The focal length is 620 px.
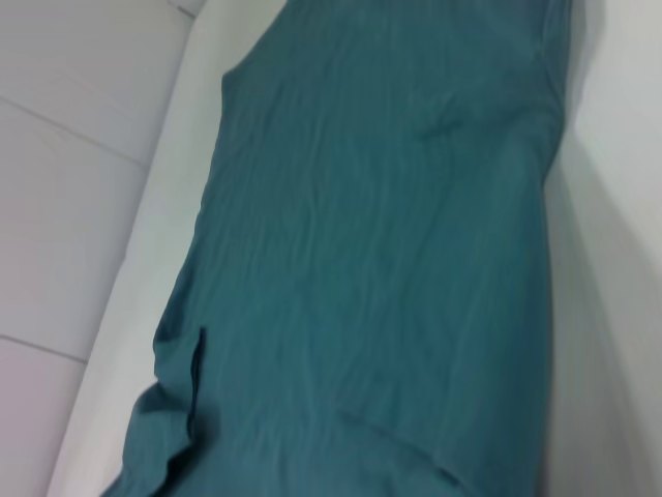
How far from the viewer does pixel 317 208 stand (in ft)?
1.58

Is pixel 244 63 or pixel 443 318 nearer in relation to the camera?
pixel 443 318

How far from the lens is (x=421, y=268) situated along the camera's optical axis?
1.126 feet

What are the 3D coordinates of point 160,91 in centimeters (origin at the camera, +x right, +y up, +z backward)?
(-35.5, 32.3, -127.3)

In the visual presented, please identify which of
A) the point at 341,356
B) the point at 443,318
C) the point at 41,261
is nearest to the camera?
the point at 443,318

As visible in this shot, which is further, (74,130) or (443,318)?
(74,130)

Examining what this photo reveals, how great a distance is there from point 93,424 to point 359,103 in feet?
1.93

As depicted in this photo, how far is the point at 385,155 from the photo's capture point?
0.42 meters

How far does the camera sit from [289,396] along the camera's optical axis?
15.94 inches

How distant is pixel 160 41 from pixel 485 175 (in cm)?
113.8

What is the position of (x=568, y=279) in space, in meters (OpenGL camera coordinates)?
(0.106, -0.012, -0.288)

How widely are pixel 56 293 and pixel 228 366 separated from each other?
642mm

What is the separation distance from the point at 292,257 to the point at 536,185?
0.726 feet

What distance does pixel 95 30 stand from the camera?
3.981 ft

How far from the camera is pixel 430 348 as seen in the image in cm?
31.1

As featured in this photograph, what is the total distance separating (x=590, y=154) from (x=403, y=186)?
118 millimetres

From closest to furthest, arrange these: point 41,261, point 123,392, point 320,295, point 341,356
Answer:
point 341,356 → point 320,295 → point 123,392 → point 41,261

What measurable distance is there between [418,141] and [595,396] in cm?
19.5

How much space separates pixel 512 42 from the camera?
1.168 ft

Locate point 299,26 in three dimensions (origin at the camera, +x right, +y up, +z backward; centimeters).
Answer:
(-4.2, 25.1, -70.4)

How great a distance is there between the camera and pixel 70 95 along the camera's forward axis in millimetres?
1147

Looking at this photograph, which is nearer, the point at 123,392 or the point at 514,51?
the point at 514,51

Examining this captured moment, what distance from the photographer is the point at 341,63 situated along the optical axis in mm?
553
